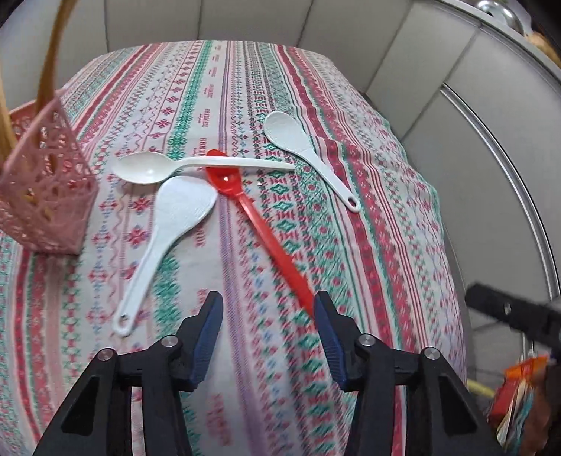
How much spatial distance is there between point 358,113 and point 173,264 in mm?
333

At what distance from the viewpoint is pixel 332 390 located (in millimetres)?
131

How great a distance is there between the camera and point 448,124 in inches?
21.74

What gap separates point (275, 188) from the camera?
198 millimetres

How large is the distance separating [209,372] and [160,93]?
33.0cm

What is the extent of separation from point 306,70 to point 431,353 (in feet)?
1.52

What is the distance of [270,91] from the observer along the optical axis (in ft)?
0.96

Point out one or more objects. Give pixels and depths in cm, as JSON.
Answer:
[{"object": "red spoon", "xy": [262, 226], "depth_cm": 17.2}, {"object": "white rice paddle", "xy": [173, 215], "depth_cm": 15.5}, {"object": "white spoon", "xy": [154, 168], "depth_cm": 16.9}, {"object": "striped tablecloth", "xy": [370, 226], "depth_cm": 20.8}]

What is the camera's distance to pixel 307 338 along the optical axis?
0.15 metres

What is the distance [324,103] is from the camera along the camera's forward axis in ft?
1.02

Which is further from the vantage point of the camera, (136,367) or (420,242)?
(420,242)

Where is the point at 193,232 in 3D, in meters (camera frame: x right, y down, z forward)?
(-0.065, 0.003, 0.162)

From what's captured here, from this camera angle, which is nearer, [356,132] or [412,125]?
[356,132]

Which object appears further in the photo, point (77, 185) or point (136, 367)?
point (77, 185)

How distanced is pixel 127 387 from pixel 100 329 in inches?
3.37

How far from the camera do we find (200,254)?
0.15 meters

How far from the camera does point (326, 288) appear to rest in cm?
16.7

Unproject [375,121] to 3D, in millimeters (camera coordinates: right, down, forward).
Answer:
(155, -175, 322)
